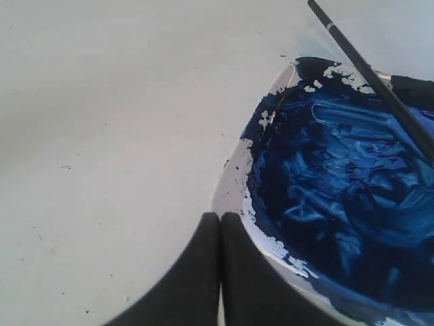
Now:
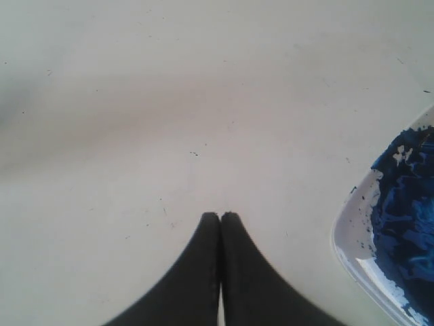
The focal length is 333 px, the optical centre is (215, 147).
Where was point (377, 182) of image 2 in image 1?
[248, 150]
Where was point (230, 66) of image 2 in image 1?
[96, 66]
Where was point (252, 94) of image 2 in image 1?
[123, 90]
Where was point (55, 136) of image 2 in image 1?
out of view
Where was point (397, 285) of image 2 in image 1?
[276, 240]
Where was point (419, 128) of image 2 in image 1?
[277, 91]
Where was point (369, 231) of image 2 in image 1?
[246, 197]
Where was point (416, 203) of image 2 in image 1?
[284, 160]
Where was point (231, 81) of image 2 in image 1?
[99, 81]
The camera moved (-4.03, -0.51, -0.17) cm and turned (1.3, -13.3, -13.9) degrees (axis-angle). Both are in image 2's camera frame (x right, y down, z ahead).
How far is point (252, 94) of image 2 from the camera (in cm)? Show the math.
In image 1: (123, 90)
Lens distortion: small
Corrected for the turn = (123, 90) rotated by (-1.3, 13.3, 13.9) degrees = (217, 89)
Disparity in x = 217 − 252 = -35 px
Pixels from centre = 217 − 215 = 2 px
Depth = (focal length × move right − pixels from centre × move ahead) / disparity = (333 × (-4.03) − 2 × (-0.17)) / (-35) = (-1341.99 − (-0.34)) / (-35) = -1341.65 / (-35) = 38.3 cm
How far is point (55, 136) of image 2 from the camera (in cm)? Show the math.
In image 1: out of view, so can't triangulate
Estimated depth ≈ 35.3 cm
